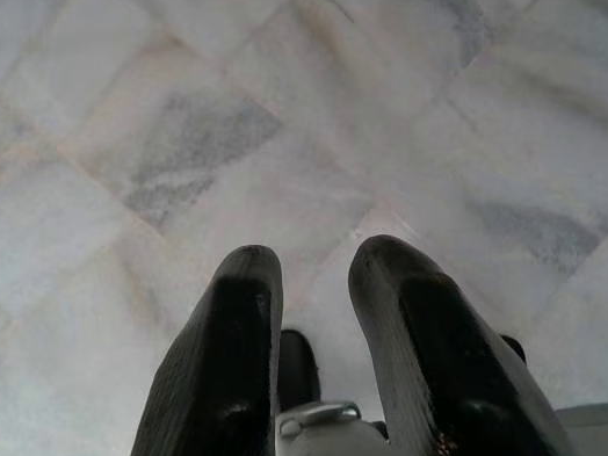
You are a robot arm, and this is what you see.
Operator: does the camera sit more than 0.4 m from the marble floor at pixel (84, 158)
Robot: Yes
Operator: Which would the camera see as farther away: the surface at (277, 305) or the surface at (60, 335)?
Robot: Looks like the surface at (60, 335).
Operator: Estimate how far from the lens the surface at (403, 203) is. Give it in metres.
Robot: Maybe 0.705 m.
Operator: The surface at (370, 21) is how far from the camera? Give it in metres.
Robot: Around 0.748 m.
Operator: What's the distance between the marble floor at pixel (84, 158) and the surface at (60, 335)? Give it in metres.
Robot: approx 0.266 m
Operator: Give the 3D distance separating the surface at (370, 21) and the surface at (277, 305). Give it in metres.
Robot: About 0.749 m, straight-line.
